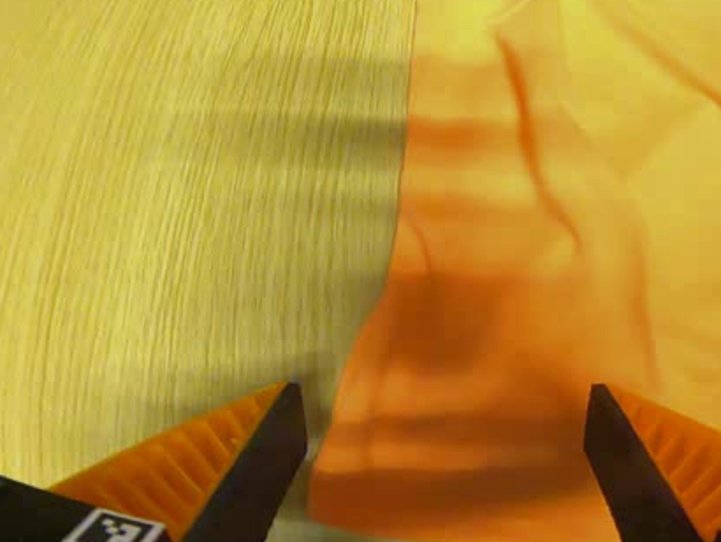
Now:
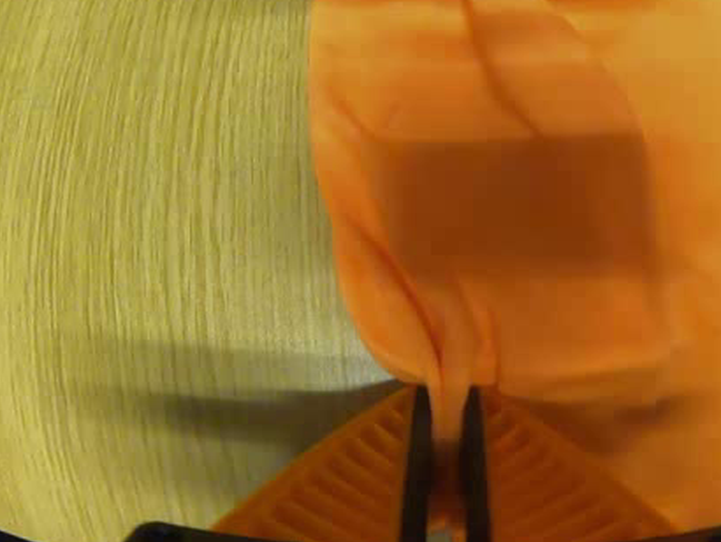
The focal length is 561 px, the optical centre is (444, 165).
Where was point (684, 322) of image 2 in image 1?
[680, 370]
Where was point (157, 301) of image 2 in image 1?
[277, 342]
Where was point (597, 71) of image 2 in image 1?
[621, 187]
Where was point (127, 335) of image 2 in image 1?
[247, 368]
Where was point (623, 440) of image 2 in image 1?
hidden
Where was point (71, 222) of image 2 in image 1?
[199, 274]
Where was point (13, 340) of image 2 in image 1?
[127, 368]
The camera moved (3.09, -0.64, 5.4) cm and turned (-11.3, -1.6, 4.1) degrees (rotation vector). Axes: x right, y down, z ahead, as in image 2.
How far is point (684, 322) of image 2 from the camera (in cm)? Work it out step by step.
In image 1: (680, 370)
Lens distortion: too large to triangulate
Estimated depth ~ 13.7 cm
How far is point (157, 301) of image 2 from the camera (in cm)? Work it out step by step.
In image 1: (277, 342)
Lens distortion: too large to triangulate
Estimated depth ~ 13.8 cm
